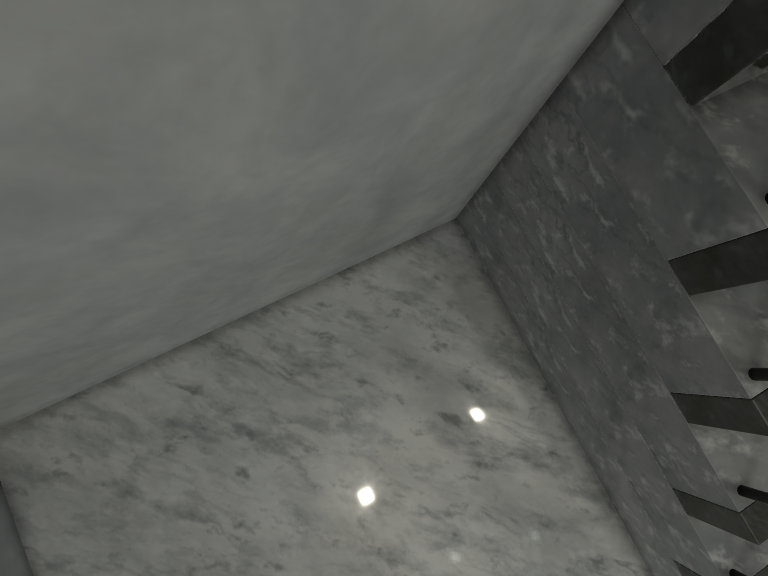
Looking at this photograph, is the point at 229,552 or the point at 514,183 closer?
the point at 514,183

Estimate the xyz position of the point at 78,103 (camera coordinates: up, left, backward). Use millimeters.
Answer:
(146, 242, -317)

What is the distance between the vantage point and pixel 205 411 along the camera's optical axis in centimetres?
119.9

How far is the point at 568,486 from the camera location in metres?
1.27

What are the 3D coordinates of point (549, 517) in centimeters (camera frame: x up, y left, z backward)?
(-71.3, -51.4, -124.4)

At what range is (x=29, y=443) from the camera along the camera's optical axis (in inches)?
44.69

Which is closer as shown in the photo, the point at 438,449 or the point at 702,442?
the point at 702,442

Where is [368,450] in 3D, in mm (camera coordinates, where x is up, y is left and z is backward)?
(-497, 47, -1226)

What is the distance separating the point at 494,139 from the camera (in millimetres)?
846

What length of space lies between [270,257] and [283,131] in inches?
16.95

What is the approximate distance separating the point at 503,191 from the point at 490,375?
0.60 m

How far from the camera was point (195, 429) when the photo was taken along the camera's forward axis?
1187 mm

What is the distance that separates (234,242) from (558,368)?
38.83 inches

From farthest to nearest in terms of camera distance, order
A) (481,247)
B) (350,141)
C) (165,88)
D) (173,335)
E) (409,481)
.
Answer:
1. (481,247)
2. (409,481)
3. (173,335)
4. (350,141)
5. (165,88)

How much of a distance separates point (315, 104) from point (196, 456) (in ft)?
3.64

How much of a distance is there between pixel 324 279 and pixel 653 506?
44.19 inches

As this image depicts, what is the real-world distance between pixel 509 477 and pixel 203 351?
3.373 ft

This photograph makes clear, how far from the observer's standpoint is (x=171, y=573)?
3.645ft

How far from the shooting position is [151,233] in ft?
1.80

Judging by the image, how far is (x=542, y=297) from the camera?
3.644 feet

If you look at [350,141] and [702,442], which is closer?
[350,141]

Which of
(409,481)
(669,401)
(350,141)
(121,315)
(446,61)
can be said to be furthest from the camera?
(409,481)

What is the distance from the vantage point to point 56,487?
1.12 m
